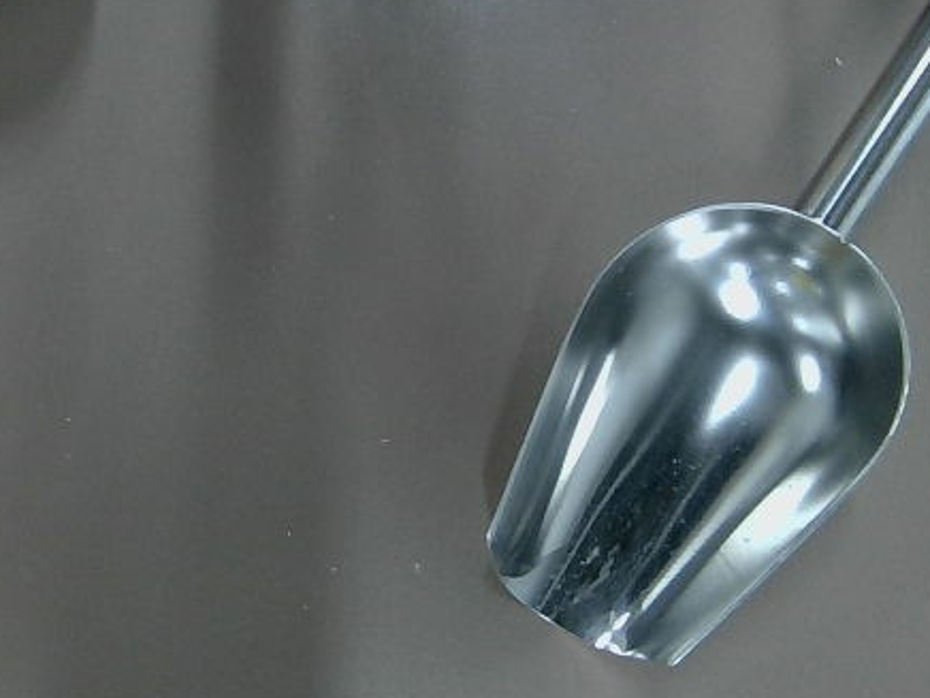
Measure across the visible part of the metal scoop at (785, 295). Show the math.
Real span ≈ 8.1 cm
Edge pixels: (678, 218), (907, 382)
Apparent span = √((907 - 678)² + (382 - 218)²) = 282 px
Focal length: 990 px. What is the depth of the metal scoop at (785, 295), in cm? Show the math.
Distance = focal length · real span / apparent span = 990 · 8.1 / 282 = 28.4 cm
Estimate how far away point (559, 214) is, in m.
0.34
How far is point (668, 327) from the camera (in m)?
0.30
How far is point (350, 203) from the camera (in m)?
0.34
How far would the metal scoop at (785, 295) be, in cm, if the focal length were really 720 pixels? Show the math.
Distance = focal length · real span / apparent span = 720 · 8.1 / 282 = 20.7 cm
